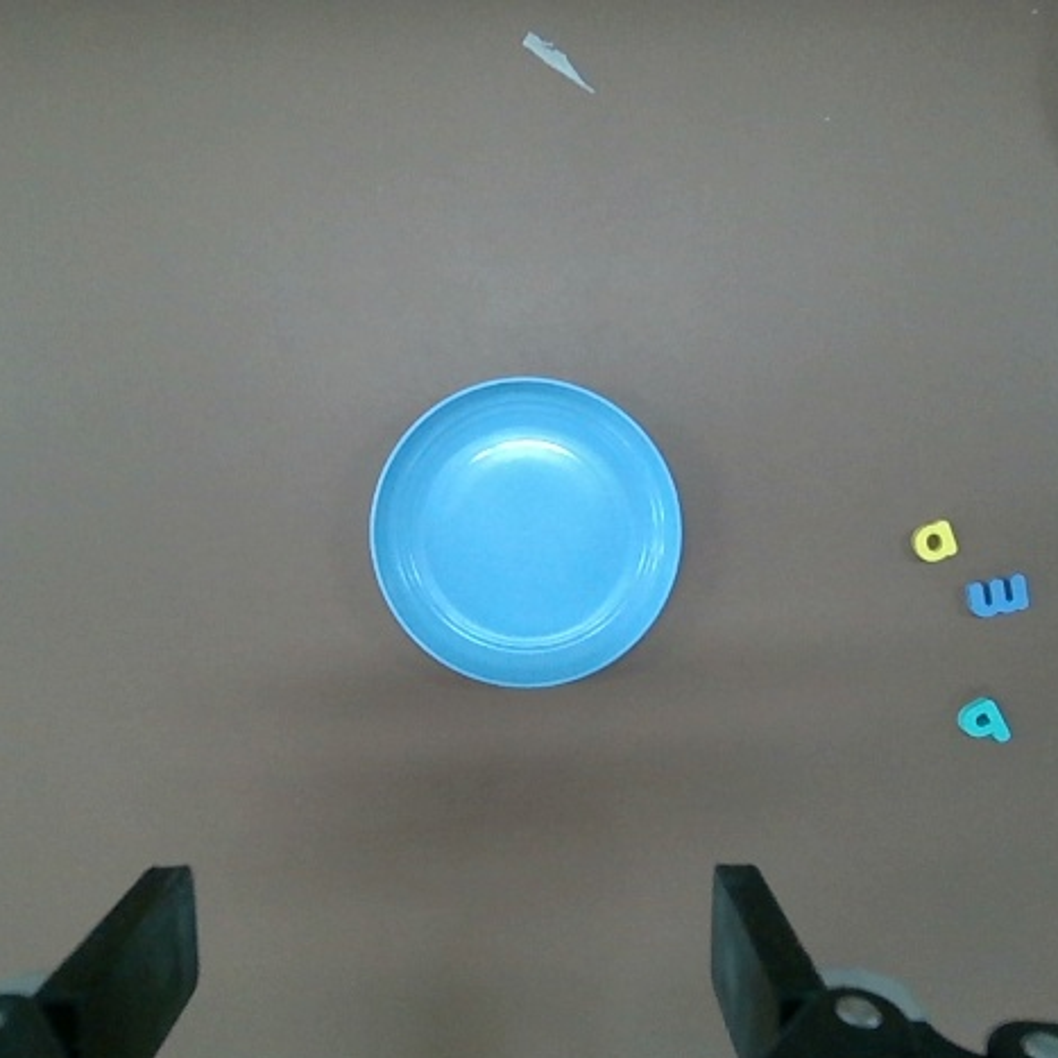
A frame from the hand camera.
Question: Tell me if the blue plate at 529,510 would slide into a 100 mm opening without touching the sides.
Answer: No.

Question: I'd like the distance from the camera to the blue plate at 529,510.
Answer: 574 mm.

